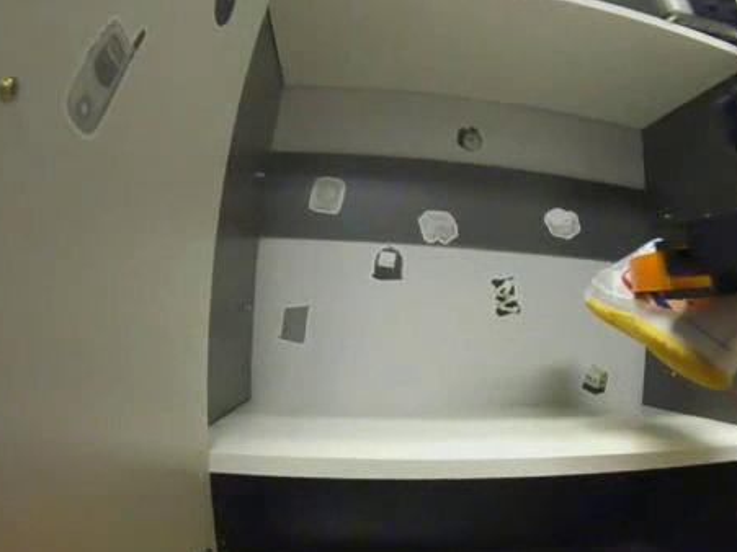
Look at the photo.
Input: Estimate the camera's range to the spot at pixel (133,165). [centimeters] Write numbers in words.
Output: Nineteen centimetres
Input: How far from the camera would you say the spot at pixel (399,46) is, in centimeters? Write numbers in words.
Output: Fifty-one centimetres
Input: Would the spot at pixel (48,384) be farther from the viewpoint than the spot at pixel (335,423)?
Output: No
Input: Does the spot at pixel (723,415) lie beyond 100 centimetres of the camera?
Output: No
Input: With the spot at pixel (245,177) as zero, what's the depth of the spot at pixel (464,376), in centimeters? Write numbers in words.
Output: Nine centimetres
Input: Between the spot at pixel (464,376) and the spot at pixel (723,415), how far is it, in centimeters? Write numbers in words.
Output: Twenty-eight centimetres
Input: How far off is the spot at pixel (133,165) from the spot at pixel (335,423), in centimeters? Write numbers in words.
Output: Thirty-one centimetres
